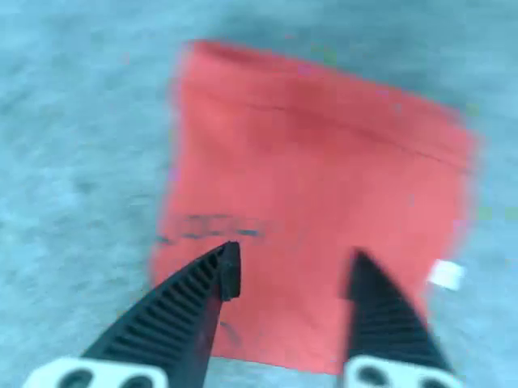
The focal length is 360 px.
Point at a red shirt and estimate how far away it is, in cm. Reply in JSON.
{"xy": [324, 186], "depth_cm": 17.6}
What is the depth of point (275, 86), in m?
0.165
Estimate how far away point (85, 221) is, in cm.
19.7
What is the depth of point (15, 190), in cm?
18.9
